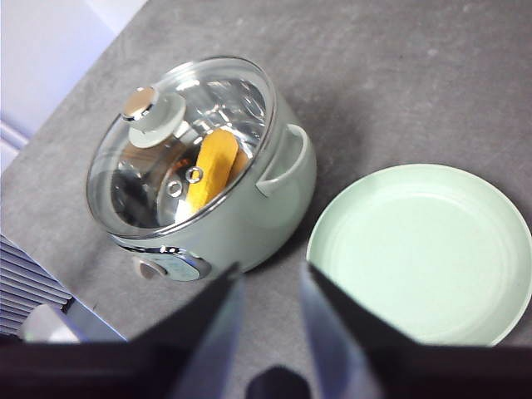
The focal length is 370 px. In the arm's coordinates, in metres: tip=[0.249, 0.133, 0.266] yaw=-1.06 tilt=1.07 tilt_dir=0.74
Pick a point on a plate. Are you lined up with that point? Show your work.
Plate: pixel (426, 244)
Spot straight below the gripper: (382, 397)
Gap right in the image ≈ 0.067 m
Gap up in the image ≈ 0.129 m
Image right, in the arm's axes = (cos(yaw), sin(yaw)) = (cos(-1.06), sin(-1.06)) = (0.489, -0.872)
Image up, in the arm's axes = (-sin(yaw), cos(yaw)) = (0.872, 0.489)
Move = gap right · image right + gap up · image up = 0.067 · (0.489, -0.872) + 0.129 · (0.872, 0.489) = (0.145, 0.005) m
Target = tip + move = (0.249, 0.133) + (0.145, 0.005) = (0.394, 0.138) m
Length of the move = √(0.145² + 0.005²) = 0.145 m
Lined up (within 0.02 m)? 0.145 ≥ 0.02, so no
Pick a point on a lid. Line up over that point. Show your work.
Lid: pixel (189, 132)
Spot straight below the gripper: (382, 397)
Gap right in the image ≈ -0.186 m
Gap up in the image ≈ 0.314 m
Image right, in the arm's axes = (cos(yaw), sin(yaw)) = (cos(-1.06), sin(-1.06)) = (0.489, -0.872)
Image up, in the arm's axes = (-sin(yaw), cos(yaw)) = (0.872, 0.489)
Move = gap right · image right + gap up · image up = -0.186 · (0.489, -0.872) + 0.314 · (0.872, 0.489) = (0.183, 0.316) m
Target = tip + move = (0.249, 0.133) + (0.183, 0.316) = (0.432, 0.449) m
Length of the move = √(0.183² + 0.316²) = 0.365 m
Lined up before the move (within 0.02 m)? 0.365 ≥ 0.02, so no
